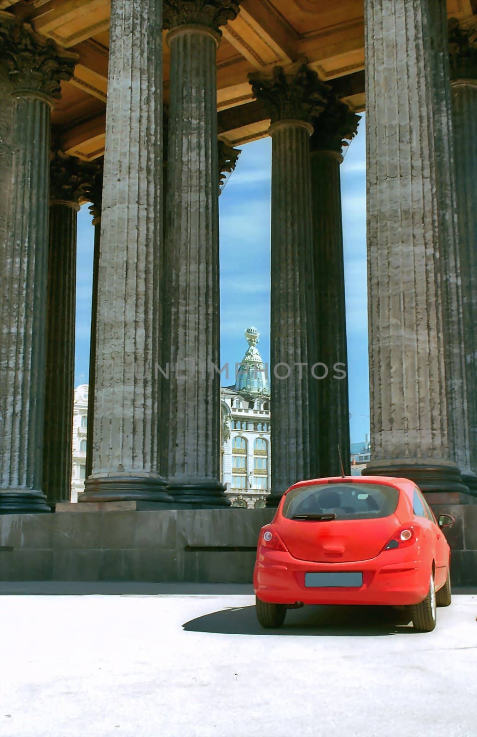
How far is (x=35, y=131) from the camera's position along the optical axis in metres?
29.7

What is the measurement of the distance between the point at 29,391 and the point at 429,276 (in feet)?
45.9

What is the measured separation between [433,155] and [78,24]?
57.2ft

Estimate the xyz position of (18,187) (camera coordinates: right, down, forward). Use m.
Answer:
(-7.26, -5.96, 28.95)

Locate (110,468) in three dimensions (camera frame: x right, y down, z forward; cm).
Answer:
(-316, 247, 2162)

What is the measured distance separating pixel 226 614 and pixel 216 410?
41.5ft

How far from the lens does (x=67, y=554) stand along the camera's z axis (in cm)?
2131

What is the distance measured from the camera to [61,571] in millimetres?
21453

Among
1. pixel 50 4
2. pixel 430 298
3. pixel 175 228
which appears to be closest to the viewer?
pixel 430 298

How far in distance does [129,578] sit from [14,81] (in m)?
18.4

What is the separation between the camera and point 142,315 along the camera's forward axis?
2231 cm

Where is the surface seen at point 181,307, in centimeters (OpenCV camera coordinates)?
(-165, -177, 2528)

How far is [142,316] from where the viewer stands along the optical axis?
73.2ft

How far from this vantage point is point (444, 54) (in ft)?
74.6

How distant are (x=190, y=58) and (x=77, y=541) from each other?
14.7 metres

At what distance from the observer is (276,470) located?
99.6ft

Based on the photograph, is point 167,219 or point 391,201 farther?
point 167,219

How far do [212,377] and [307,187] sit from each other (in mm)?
10601

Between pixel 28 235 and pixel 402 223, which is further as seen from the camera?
pixel 28 235

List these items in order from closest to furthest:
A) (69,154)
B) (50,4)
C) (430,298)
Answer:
(430,298) → (50,4) → (69,154)

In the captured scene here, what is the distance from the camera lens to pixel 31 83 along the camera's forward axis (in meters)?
30.0

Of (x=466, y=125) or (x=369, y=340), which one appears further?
(x=466, y=125)

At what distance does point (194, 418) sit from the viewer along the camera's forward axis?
24766 millimetres
